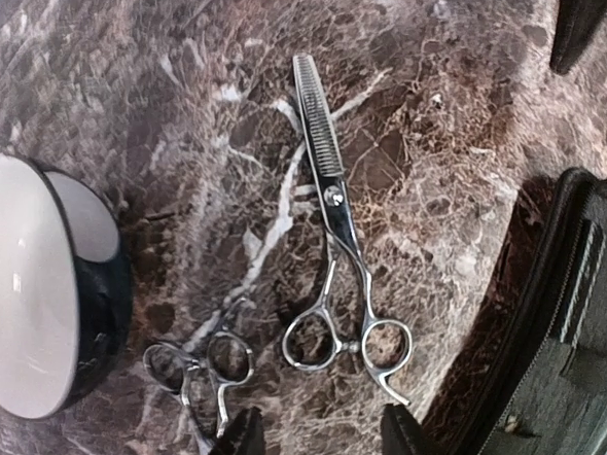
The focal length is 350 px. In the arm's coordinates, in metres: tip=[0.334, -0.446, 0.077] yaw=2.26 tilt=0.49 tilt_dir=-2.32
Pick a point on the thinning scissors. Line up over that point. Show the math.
Thinning scissors: at (343, 229)
Going straight down, the gripper lands at: (331, 364)
Gap right in the picture ≈ 0.006 m
Gap up in the picture ≈ 0.060 m
Picture right, in the arm's axes = (cos(yaw), sin(yaw)) = (cos(2.26), sin(2.26)) = (-0.636, 0.772)
Picture up, in the arm's axes = (-sin(yaw), cos(yaw)) = (-0.772, -0.636)
Move = gap right · picture right + gap up · picture up = 0.006 · (-0.636, 0.772) + 0.060 · (-0.772, -0.636) = (-0.050, -0.034) m
New position = tip + move = (0.334, -0.446) + (-0.050, -0.034) = (0.284, -0.480) m
Length of the move = √((-0.050)² + (-0.034)²) = 0.060 m
Lined up before the move (within 0.02 m)? 0.060 ≥ 0.02, so no
